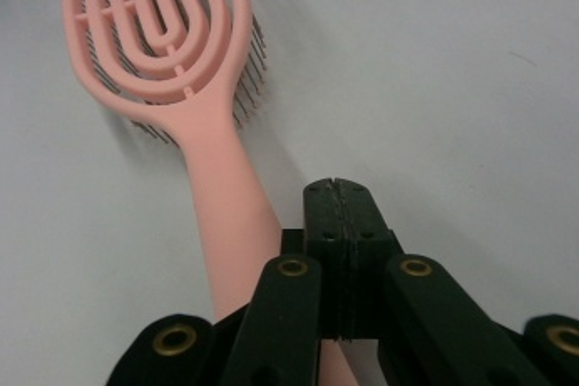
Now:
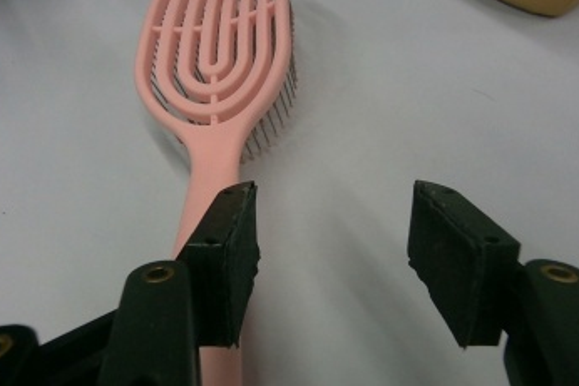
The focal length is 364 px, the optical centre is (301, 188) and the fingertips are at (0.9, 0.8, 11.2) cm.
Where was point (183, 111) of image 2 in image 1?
[147, 93]
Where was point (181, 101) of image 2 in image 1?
[141, 83]
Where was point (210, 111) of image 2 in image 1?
[179, 84]
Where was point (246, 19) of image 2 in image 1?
out of view
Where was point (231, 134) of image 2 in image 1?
[215, 102]
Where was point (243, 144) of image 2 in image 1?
[231, 110]
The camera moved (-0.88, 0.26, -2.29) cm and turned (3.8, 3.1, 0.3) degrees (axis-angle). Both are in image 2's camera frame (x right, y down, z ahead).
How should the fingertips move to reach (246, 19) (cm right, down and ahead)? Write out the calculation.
In image 1: out of view, so can't triangulate
Estimated depth ≈ 16.6 cm
Right of the camera = (x - centre x) × depth / focal length = (246 - 301) × 16.6 / 364 = -2.5 cm
Down from the camera = (y - centre y) × depth / focal length = (19 - 188) × 16.6 / 364 = -7.7 cm
From the fingertips = (right, down, depth) - fingertips = (-2.5, -7.7, 16.6) - (0.9, 0.8, 11.2) = (-3.4, -8.5, 5.4) cm
Between the fingers? no
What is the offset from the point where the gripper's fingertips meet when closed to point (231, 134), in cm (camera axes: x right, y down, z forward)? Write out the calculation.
In image 1: (215, 102)
Lens distortion: small
Without the rotation = (215, 102) rotated by (-3.8, -3.1, -0.3) degrees = (195, 127)
Shift in x = 195 - 231 = -36 px
Pixels from centre = 195 - 301 = -106 px
Depth = (focal length × move right - pixels from centre × move ahead) / shift = (364 × (-0.88) - (-106) × (-2.29)) / (-36) = (-320.32 - 242.74) / (-36) = -563.06 / (-36) = 15.6 cm
Right of the camera = (x - centre x) × depth / focal length = (231 - 301) × 15.6 / 364 = -3.0 cm
Down from the camera = (y - centre y) × depth / focal length = (134 - 188) × 15.6 / 364 = -2.3 cm
From the fingertips = (right, down, depth) - fingertips = (-3.0, -2.3, 15.6) - (0.9, 0.8, 11.2) = (-3.9, -3.1, 4.4) cm
Between the fingers? no
